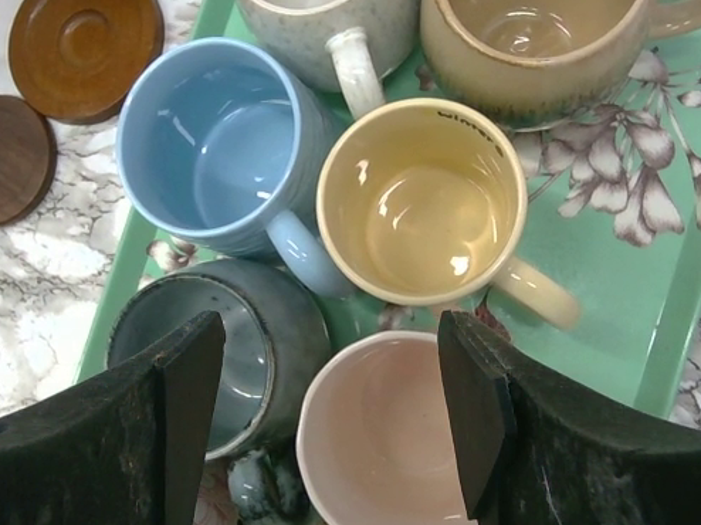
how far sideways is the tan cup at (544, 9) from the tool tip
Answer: 10.8 centimetres right
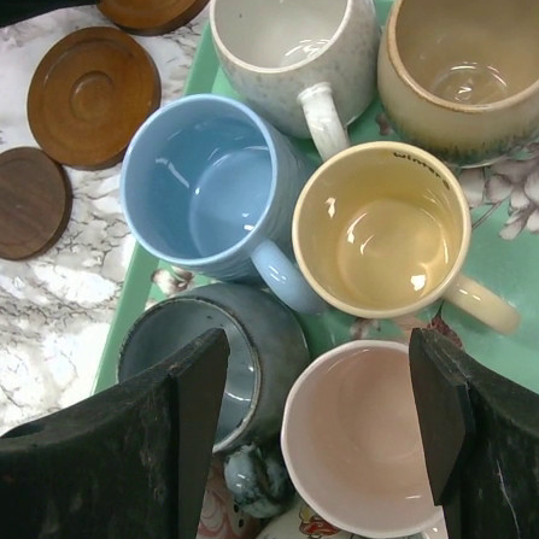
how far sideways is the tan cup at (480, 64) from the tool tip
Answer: 9.6 centimetres right
